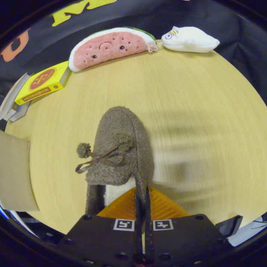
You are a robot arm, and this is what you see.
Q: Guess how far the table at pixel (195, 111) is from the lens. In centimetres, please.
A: 21.8 centimetres.
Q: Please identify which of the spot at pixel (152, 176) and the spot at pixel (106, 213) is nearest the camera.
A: The spot at pixel (106, 213).
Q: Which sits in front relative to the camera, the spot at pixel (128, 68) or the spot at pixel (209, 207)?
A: The spot at pixel (209, 207).
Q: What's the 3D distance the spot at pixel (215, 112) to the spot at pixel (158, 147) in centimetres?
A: 15.4 centimetres.
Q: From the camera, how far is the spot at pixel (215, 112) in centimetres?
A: 21.0 centimetres.
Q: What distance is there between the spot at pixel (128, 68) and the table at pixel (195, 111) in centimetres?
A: 24.0 centimetres.
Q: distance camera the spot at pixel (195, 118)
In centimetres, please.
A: 21.4 centimetres.
